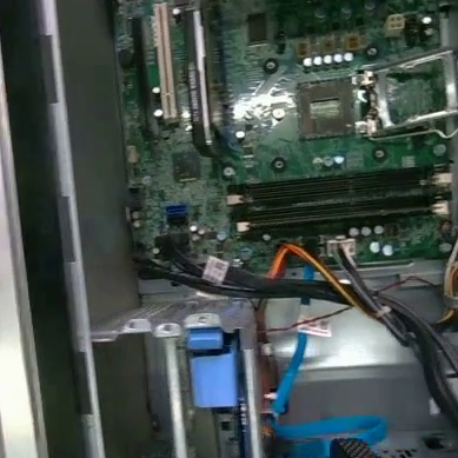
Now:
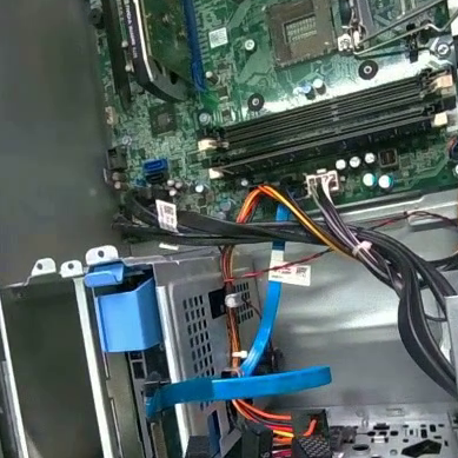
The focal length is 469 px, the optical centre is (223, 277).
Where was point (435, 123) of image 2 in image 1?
[434, 209]
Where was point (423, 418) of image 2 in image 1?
[396, 444]
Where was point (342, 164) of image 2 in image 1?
[354, 231]
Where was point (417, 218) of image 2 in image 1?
[409, 282]
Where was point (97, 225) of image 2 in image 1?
[123, 265]
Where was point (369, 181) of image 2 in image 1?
[375, 248]
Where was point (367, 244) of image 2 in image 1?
[388, 309]
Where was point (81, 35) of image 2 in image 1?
[111, 73]
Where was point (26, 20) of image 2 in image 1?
[86, 65]
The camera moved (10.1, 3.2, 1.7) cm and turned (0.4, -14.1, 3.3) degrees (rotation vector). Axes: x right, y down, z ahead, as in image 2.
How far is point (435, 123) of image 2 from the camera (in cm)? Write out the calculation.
Same point in image 1: (434, 209)
Lens distortion: small
Corrected for the turn = (434, 209) rotated by (-0.4, 14.1, -3.3) degrees = (588, 184)
Parallax in x = 588 - 435 = 153 px
Pixels from centre = 588 - 223 = 365 px
Depth = (focal length * move right - pixels from centre * move ahead) / parallax = (469 * 10.1 - 365 * 1.7) / 153 = (4736.9 - 620.5) / 153 = 4116.4 / 153 = 26.9 cm
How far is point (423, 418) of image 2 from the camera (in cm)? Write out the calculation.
Same point in image 1: (396, 444)
Lens distortion: small
Corrected for the turn = (396, 444) rotated by (-0.4, 14.1, -3.3) degrees = (556, 456)
Parallax in x = 556 - 423 = 133 px
Pixels from centre = 556 - 223 = 333 px
Depth = (focal length * move right - pixels from centre * move ahead) / parallax = (469 * 10.1 - 333 * 1.7) / 133 = (4736.9 - 566.1) / 133 = 4170.8 / 133 = 31.4 cm
